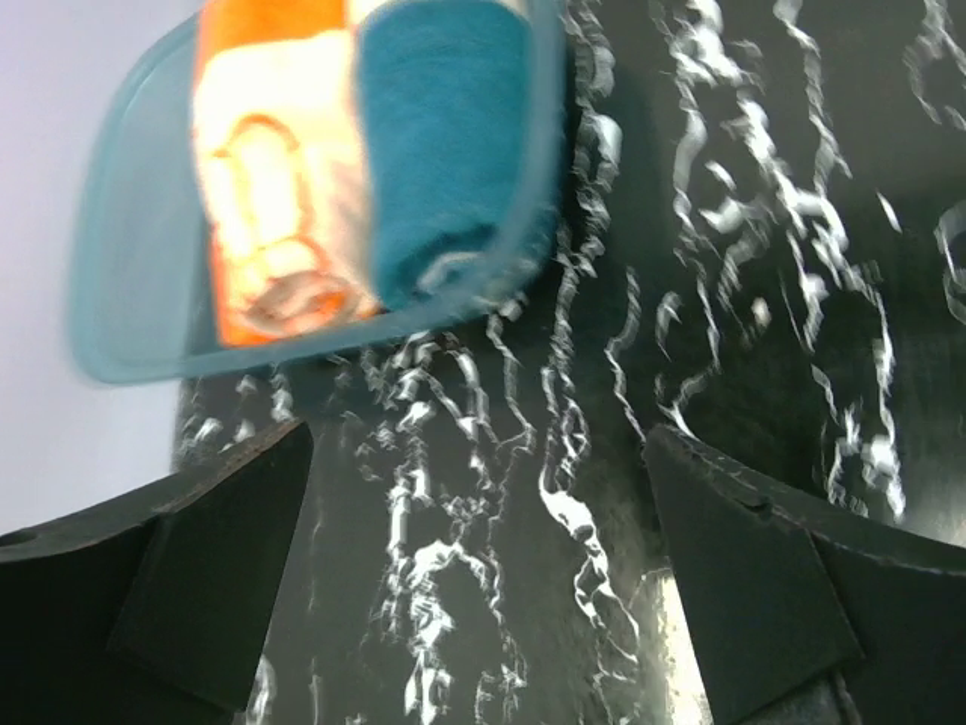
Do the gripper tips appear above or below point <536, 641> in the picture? above
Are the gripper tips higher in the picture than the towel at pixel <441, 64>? no
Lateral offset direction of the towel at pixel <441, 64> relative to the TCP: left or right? left
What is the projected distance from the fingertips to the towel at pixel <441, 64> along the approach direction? 0.193 meters
